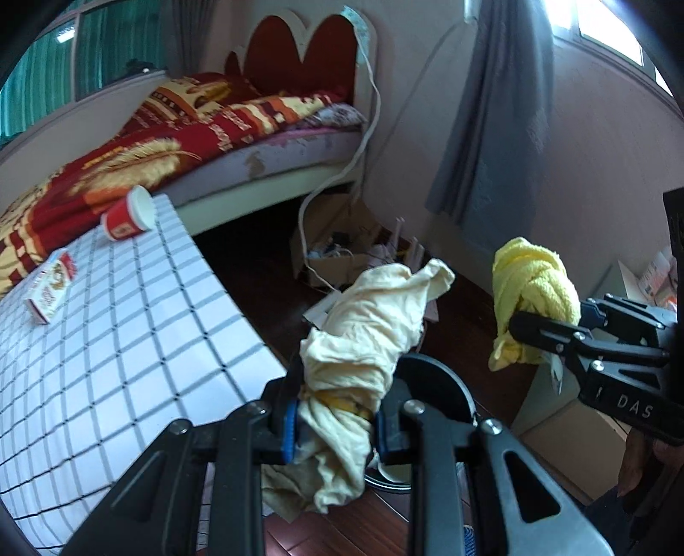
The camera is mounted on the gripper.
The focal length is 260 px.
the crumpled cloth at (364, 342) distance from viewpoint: 0.09m
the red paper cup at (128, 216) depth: 0.29m
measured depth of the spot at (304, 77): 0.83m
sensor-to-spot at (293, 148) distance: 0.68m
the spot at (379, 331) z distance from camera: 0.09m
